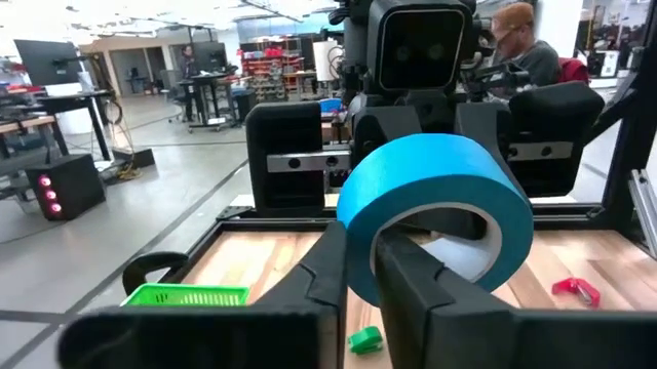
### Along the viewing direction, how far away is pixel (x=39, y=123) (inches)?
115.5 inches

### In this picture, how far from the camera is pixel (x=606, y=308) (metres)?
0.420 metres

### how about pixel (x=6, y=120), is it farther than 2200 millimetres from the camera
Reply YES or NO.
YES

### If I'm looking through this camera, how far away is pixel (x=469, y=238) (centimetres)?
11.9 centimetres

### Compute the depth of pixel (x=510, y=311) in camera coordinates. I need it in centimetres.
4.0 centimetres

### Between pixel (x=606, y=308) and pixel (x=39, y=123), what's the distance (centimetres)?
394.6 centimetres

